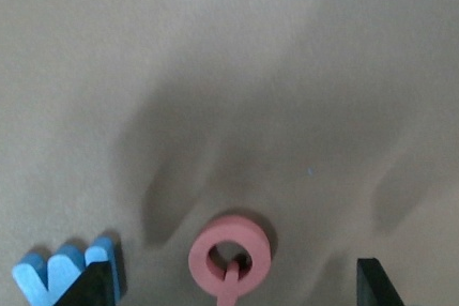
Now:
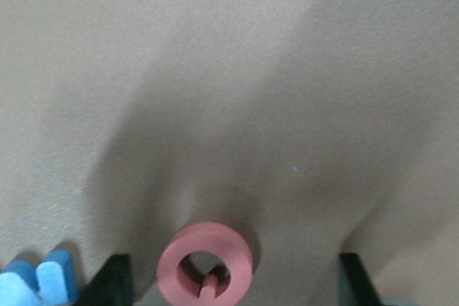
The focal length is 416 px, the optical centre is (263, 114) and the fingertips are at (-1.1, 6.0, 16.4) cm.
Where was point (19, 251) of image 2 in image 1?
[67, 238]
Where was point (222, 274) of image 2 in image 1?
[244, 260]
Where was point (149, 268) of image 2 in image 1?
[180, 255]
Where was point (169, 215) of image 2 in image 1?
[195, 208]
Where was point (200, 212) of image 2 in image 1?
[223, 206]
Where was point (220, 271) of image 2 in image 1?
[242, 257]
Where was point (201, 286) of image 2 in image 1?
[226, 271]
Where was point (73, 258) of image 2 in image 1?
[116, 244]
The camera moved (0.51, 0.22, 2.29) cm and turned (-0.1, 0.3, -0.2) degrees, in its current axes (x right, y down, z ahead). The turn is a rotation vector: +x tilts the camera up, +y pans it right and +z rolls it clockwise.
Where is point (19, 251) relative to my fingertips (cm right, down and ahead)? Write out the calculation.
Same point in image 1: (67, 238)
Lens distortion: small
Without the rotation = (67, 238) rotated by (0.1, -0.3, 0.2) degrees = (64, 237)
Parallax in x = 64 − 19 = 45 px
Pixels from centre = 64 − 263 = -199 px
Depth = (focal length × move right − pixels from centre × move ahead) ÷ parallax = (416 × 0.51 − (-199) × 2.29) ÷ 45 = (212.16 − (-455.71)) ÷ 45 = 667.87 ÷ 45 = 14.8 cm
Right of the camera ≈ -8.8 cm
Down from the camera ≈ 5.0 cm
Offset = (right, down, depth) − fingertips = (-8.8, 5.0, 14.8) − (-1.1, 6.0, 16.4) = (-7.7, -1.0, -1.6) cm
Would closing now pinch that exact spot? no
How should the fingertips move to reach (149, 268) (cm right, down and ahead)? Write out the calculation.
Same point in image 1: (180, 255)
Lens distortion: small
Without the rotation = (180, 255) rotated by (0.1, -0.3, 0.2) degrees = (177, 254)
Parallax in x = 177 − 149 = 28 px
Pixels from centre = 177 − 263 = -86 px
Depth = (focal length × move right − pixels from centre × move ahead) ÷ parallax = (416 × 0.51 − (-86) × 2.29) ÷ 28 = (212.16 − (-196.94)) ÷ 28 = 409.1 ÷ 28 = 14.6 cm
Right of the camera = (x − centre x) × depth ÷ focal length = (149 − 263) × 14.6 ÷ 416 = -4.0 cm
Down from the camera = (y − centre y) × depth ÷ focal length = (268 − 114) × 14.6 ÷ 416 = 5.4 cm
Offset = (right, down, depth) − fingertips = (-4.0, 5.4, 14.6) − (-1.1, 6.0, 16.4) = (-2.9, -0.6, -1.8) cm
Would closing now pinch that exact spot? maybe
